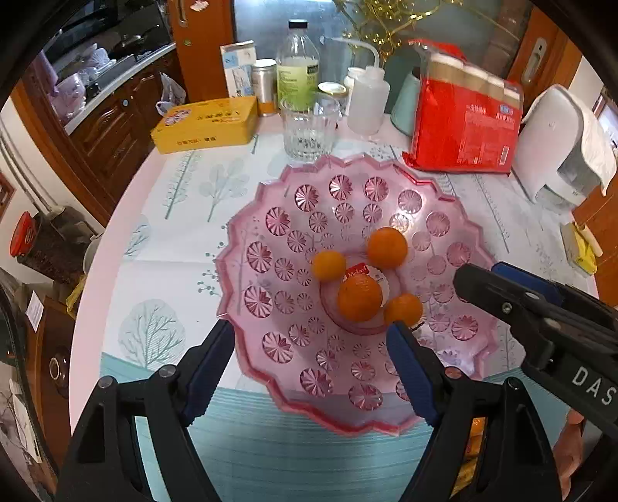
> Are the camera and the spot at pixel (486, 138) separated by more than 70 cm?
No
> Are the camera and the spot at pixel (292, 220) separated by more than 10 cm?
Yes
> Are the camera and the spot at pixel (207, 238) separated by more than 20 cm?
Yes
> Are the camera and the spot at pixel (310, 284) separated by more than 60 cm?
No
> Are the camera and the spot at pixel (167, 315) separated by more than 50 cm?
No
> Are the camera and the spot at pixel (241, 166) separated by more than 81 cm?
No
